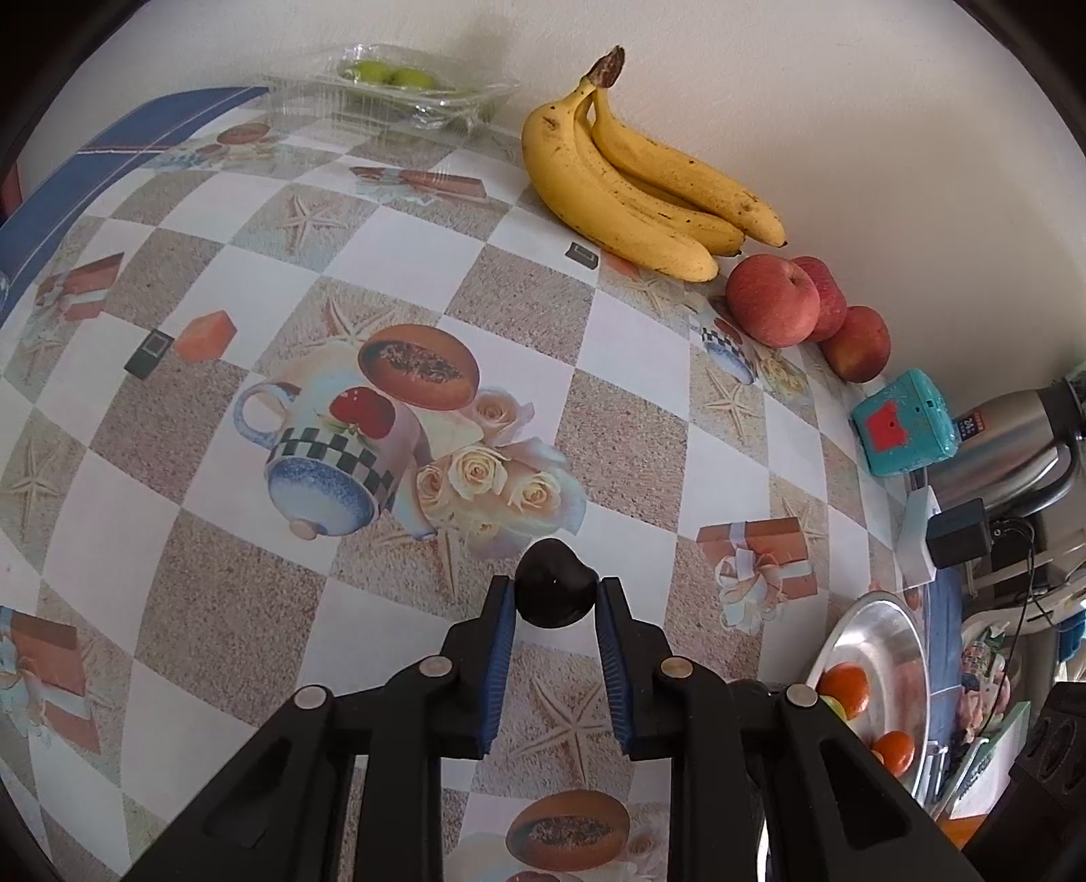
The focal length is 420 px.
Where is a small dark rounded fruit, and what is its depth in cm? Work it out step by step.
Location: (554, 600)
Edge pixels: (520, 559), (583, 617)
Span in pixels = sqrt((583 - 520)^2 + (617 - 559)^2) = 86 px
Real span ≈ 2.6 cm
Depth = focal length * real span / span in pixels = 420 * 2.6 / 86 = 12.7 cm
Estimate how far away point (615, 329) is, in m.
0.21
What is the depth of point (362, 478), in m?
0.14
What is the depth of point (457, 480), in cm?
15.5
